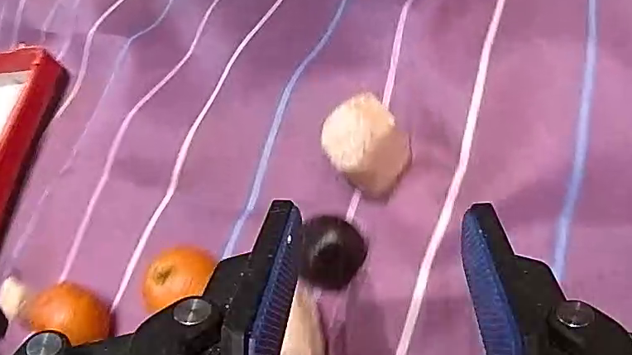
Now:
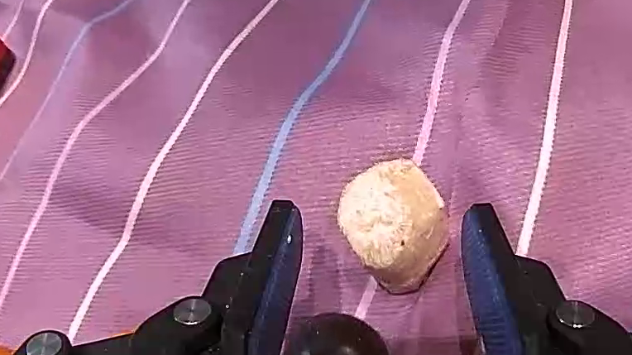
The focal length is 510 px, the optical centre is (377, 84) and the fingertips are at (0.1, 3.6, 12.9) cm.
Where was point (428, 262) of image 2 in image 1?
[394, 172]
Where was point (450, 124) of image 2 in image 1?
[407, 71]
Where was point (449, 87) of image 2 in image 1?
[406, 44]
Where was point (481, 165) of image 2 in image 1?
[432, 100]
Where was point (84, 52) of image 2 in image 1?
[129, 62]
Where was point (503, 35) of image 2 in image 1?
[449, 1]
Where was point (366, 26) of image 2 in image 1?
[348, 11]
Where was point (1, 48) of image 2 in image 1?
[57, 67]
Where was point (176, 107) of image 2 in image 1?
[205, 89]
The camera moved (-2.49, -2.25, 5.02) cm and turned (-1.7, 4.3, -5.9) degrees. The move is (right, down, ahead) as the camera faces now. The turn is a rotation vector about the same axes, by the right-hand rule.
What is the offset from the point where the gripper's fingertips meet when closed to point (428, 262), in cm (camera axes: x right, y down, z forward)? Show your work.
Match in image 1: (394, 172)
Lens distortion: too large to triangulate
Depth by eye ≈ 12.8 cm
Right of the camera ≈ 1.4 cm
Down from the camera ≈ 4.7 cm
From the fingertips = (right, down, depth) - fingertips = (1.4, 4.7, 12.8) - (0.1, 3.6, 12.9) = (1.3, 1.1, -0.1) cm
Between the fingers? yes
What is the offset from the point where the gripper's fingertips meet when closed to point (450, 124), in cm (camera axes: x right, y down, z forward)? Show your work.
Match in image 1: (407, 71)
Lens distortion: small
Corrected for the turn = (407, 71) rotated by (1.7, -4.3, 5.9) degrees = (371, 57)
Parallax in x = 371 - 450 = -79 px
Pixels from centre = 371 - 377 = -6 px
Depth = (focal length * move right - pixels from centre * move ahead) / parallax = (510 * (-2.49) - (-6) * 5.02) / (-79) = (-1269.9 - (-30.12)) / (-79) = -1239.78 / (-79) = 15.7 cm
Right of the camera = (x - centre x) * depth / focal length = (450 - 377) * 15.7 / 510 = 2.2 cm
Down from the camera = (y - centre y) * depth / focal length = (124 - 84) * 15.7 / 510 = 1.2 cm
From the fingertips = (right, down, depth) - fingertips = (2.2, 1.2, 15.7) - (0.1, 3.6, 12.9) = (2.1, -2.4, 2.8) cm
Between the fingers? no
